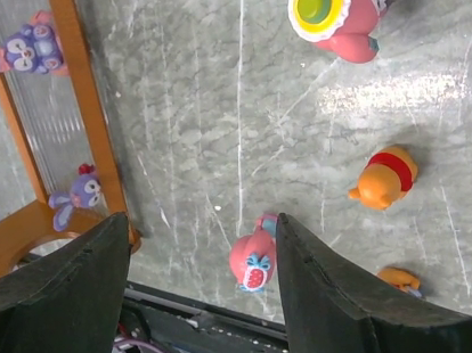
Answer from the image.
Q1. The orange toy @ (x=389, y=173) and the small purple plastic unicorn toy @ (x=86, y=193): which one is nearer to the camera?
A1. orange toy

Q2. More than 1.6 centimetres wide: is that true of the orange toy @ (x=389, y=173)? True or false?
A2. true

